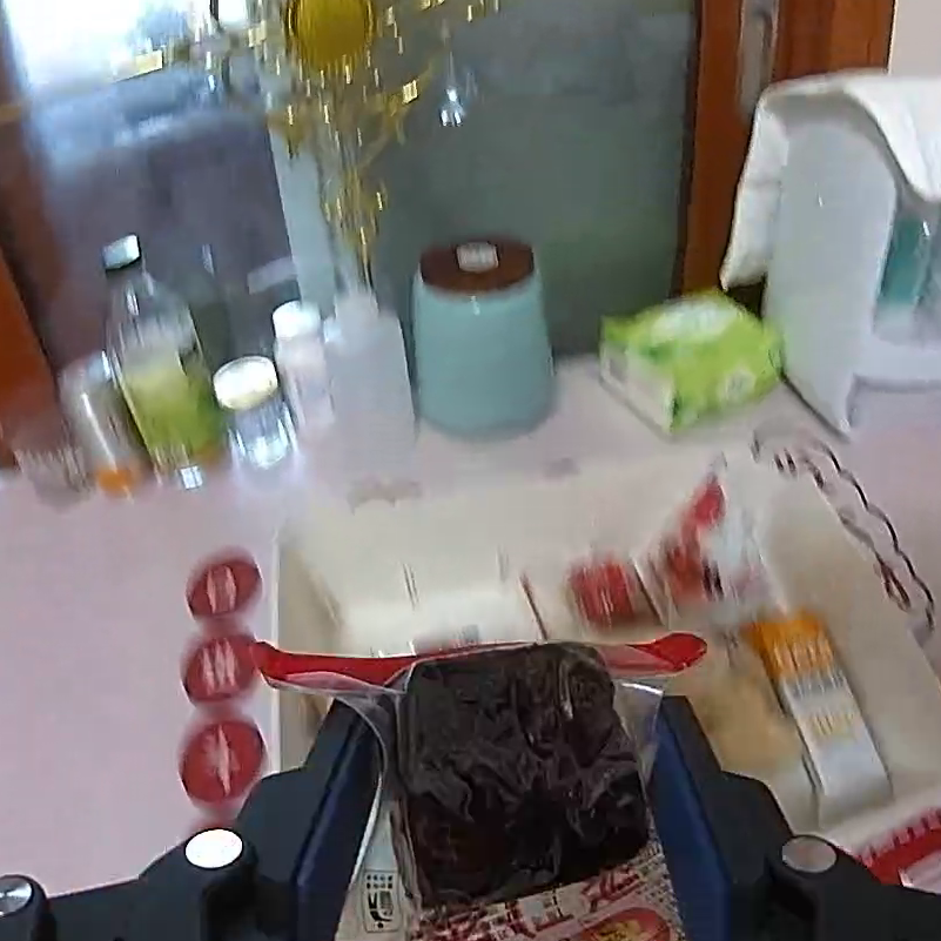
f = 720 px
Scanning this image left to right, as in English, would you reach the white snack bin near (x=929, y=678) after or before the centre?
After
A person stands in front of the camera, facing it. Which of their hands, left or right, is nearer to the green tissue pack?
Left
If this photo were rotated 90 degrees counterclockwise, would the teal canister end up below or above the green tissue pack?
Below
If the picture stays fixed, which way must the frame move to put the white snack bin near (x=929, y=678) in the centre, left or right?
Right
